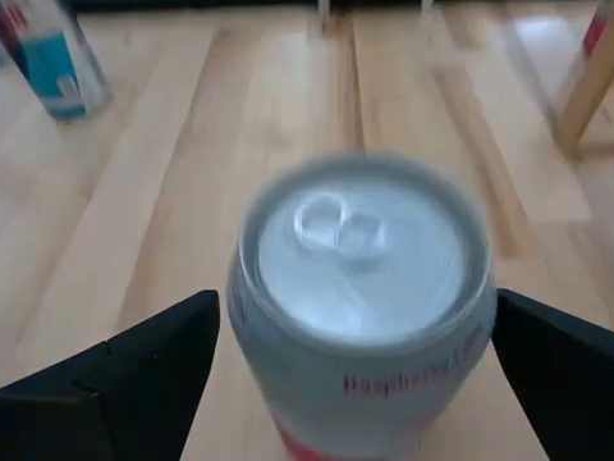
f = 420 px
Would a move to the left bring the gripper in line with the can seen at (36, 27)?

Yes

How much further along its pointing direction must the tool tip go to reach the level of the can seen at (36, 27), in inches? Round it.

8 in

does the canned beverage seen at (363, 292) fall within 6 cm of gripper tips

Yes

